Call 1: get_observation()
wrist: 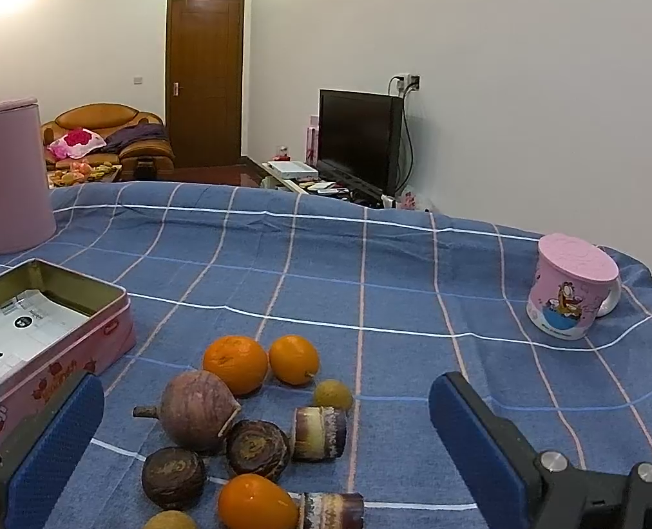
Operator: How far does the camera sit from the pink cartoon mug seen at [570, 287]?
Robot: About 34.7 cm from the camera.
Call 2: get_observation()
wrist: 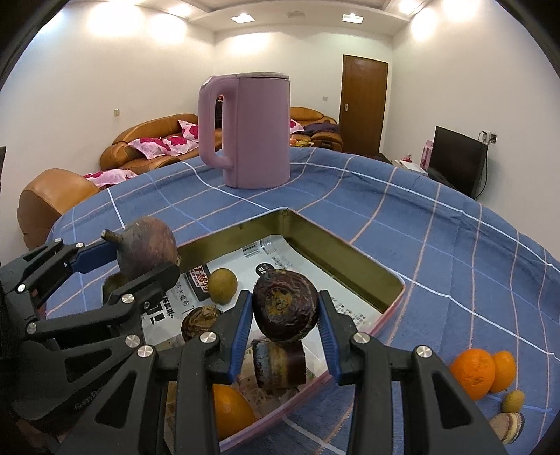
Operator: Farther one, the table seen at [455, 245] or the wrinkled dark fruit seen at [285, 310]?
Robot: The table, by depth.
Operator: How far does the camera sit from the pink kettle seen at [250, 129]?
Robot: That's 32.1 cm.
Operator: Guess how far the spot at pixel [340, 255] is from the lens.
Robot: Somewhere near 19.0 cm.
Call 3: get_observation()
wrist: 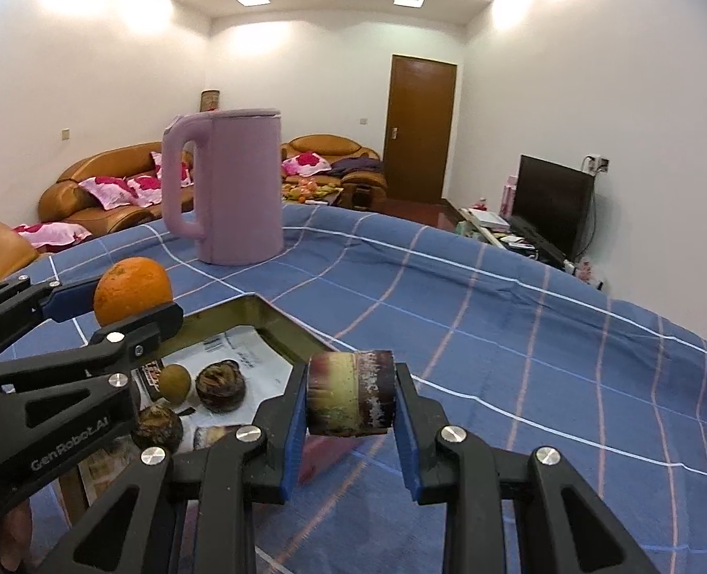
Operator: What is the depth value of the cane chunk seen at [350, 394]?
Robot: The depth is 10.1 cm.
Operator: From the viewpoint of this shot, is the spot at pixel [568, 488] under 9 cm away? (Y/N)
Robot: Y
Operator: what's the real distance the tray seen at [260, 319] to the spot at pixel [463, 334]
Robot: It comes to 20.3 cm.
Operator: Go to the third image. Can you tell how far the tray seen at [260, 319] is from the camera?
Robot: It's 28.0 cm away.
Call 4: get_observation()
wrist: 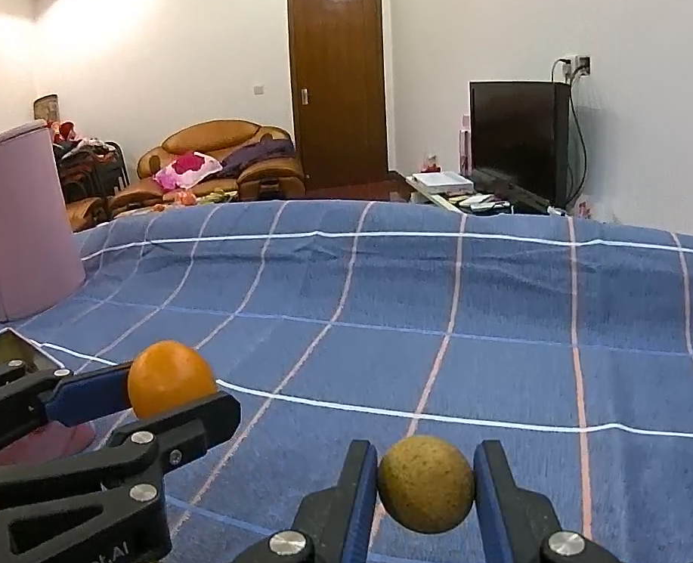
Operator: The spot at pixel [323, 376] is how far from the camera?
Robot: Roughly 28.6 cm from the viewpoint.
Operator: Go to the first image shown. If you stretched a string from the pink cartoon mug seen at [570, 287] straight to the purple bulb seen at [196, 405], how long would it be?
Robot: About 35.6 cm apart.
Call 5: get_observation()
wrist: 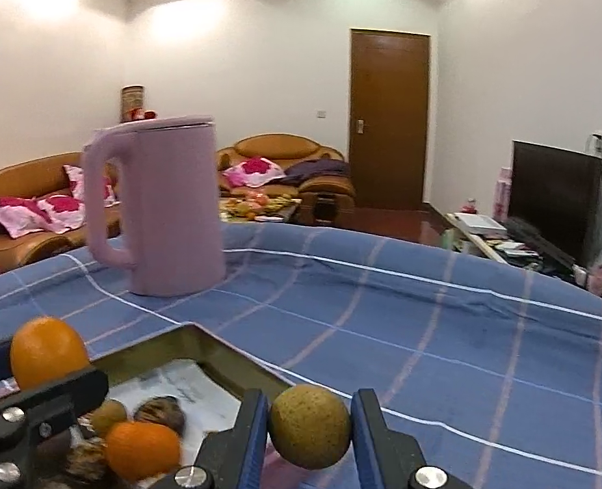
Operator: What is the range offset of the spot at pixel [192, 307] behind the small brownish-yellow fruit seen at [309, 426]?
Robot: 32.7 cm more distance.
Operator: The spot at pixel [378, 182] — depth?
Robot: About 438.0 cm from the camera.
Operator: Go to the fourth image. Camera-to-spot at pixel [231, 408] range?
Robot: The depth is 15.9 cm.
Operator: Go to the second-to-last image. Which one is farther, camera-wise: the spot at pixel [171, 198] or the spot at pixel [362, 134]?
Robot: The spot at pixel [362, 134] is more distant.
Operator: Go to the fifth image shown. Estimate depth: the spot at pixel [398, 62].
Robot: It's 400.8 cm away.
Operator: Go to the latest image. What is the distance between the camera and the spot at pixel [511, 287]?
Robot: I'd say 36.4 cm.
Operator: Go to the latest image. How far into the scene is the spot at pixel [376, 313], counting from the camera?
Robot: It's 40.4 cm away.
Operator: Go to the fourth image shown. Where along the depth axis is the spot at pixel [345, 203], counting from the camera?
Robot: Roughly 42.7 cm.
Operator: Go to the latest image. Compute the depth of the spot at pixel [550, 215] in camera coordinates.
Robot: Close to 154.3 cm.
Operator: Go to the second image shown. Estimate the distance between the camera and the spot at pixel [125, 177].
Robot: Roughly 113.4 cm.
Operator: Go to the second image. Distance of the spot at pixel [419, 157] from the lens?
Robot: I'd say 213.5 cm.
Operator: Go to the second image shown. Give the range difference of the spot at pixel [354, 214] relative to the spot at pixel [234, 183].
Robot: Looks like -6.6 cm.
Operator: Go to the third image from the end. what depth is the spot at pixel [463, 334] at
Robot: 31.9 cm or so.
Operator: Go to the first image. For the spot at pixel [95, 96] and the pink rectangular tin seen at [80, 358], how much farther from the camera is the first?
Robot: 319.3 cm.
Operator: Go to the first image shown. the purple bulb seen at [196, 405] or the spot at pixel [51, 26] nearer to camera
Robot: The purple bulb seen at [196, 405] is closest.
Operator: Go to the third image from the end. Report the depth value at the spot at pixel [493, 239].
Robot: Estimated at 172.9 cm.
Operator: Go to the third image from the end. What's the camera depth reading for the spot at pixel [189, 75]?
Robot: It's roughly 313.2 cm from the lens.
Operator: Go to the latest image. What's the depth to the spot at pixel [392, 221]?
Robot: Close to 395.6 cm.
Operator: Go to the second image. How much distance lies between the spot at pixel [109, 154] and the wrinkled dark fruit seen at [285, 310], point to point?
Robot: Around 257.9 cm, point to point.
